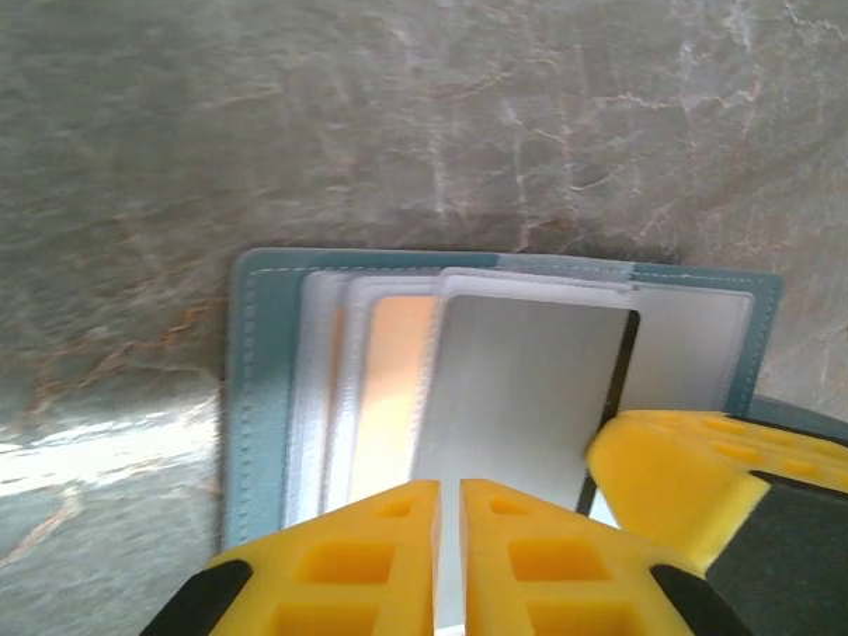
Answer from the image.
Question: how much further forward from fingertips to the tan-orange card @ [393, 369]
Answer: around 0.03 m

Question: Is the gripper more to the left than the tan-orange card @ [393, 369] is? (Y/N)
Answer: N

Question: How far sideways must you move the gripper to be aligned with the pale grey card @ [527, 383]?
Answer: right: 0.02 m

